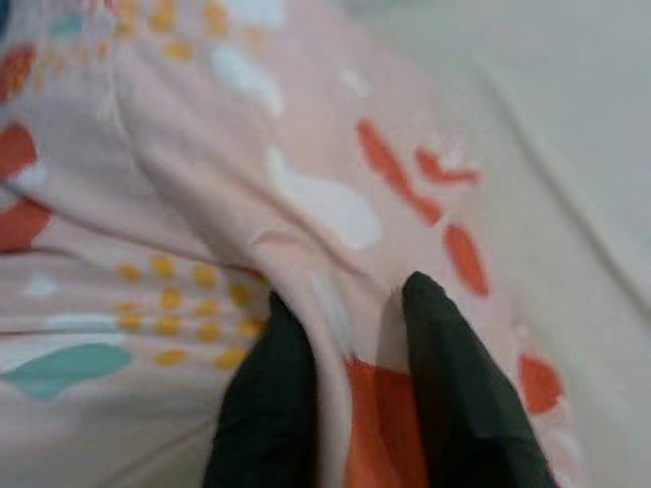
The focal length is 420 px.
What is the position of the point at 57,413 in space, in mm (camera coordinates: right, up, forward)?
(-56, -35, 84)

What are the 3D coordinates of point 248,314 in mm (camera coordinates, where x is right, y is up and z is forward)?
(-19, -17, 99)

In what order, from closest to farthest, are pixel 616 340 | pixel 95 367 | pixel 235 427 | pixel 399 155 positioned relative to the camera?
pixel 235 427, pixel 95 367, pixel 399 155, pixel 616 340

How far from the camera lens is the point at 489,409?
6.4cm

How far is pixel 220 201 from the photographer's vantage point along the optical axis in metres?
0.097

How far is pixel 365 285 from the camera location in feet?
0.352

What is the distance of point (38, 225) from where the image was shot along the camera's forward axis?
107 millimetres

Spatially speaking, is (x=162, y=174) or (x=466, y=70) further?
(x=466, y=70)

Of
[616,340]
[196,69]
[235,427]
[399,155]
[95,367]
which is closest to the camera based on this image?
[235,427]

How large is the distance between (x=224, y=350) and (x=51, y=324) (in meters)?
0.041

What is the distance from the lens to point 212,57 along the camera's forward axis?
120 mm

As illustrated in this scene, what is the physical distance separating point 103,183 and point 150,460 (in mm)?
66

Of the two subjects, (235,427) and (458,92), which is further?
(458,92)

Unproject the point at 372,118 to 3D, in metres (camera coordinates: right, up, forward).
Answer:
(0.018, 0.053, 0.174)

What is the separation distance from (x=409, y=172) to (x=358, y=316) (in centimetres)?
8.7

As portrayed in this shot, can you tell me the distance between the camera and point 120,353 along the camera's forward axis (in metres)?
0.093

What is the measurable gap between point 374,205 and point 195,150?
0.057 m

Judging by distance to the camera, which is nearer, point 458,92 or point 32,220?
point 32,220

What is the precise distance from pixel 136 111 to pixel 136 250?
35 mm

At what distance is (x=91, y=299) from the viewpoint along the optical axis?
9.9 cm

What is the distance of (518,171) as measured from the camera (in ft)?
1.264

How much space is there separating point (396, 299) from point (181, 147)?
0.219ft

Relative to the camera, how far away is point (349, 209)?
120 mm
